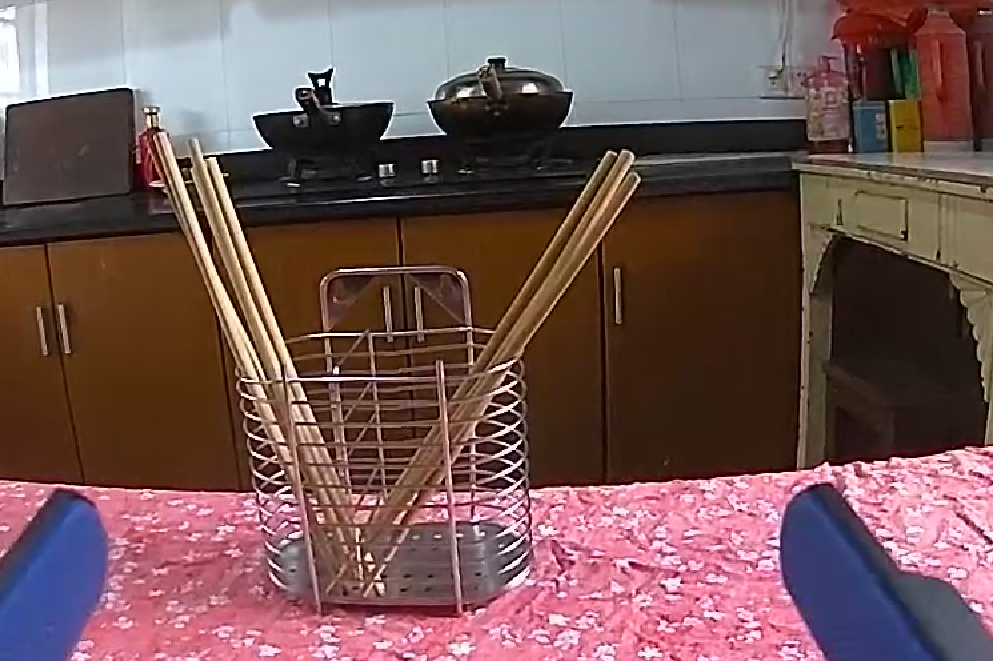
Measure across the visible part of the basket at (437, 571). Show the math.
True size: about 14.5 cm
Edge pixels: (247, 447), (525, 433)
Size in the image = sqrt((525 - 247)^2 + (447 - 433)^2) = 278 px
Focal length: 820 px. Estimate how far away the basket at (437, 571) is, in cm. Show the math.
Distance from the camera = focal length * true size / size in the image = 820 * 14.5 / 278 = 42.8 cm
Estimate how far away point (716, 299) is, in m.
1.519
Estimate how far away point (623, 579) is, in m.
0.412
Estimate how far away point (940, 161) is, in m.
1.060
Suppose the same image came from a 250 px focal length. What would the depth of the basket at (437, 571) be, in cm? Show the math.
Distance from the camera = focal length * true size / size in the image = 250 * 14.5 / 278 = 13.0 cm
